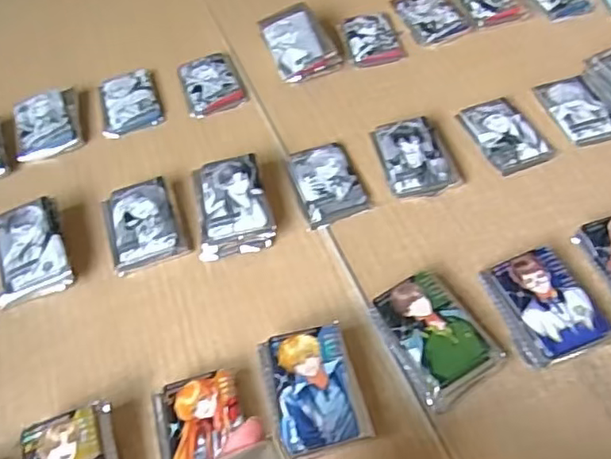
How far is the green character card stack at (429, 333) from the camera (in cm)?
46.7
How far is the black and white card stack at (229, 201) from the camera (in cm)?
55.3
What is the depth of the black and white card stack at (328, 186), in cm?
57.7
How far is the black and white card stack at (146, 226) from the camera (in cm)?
55.4
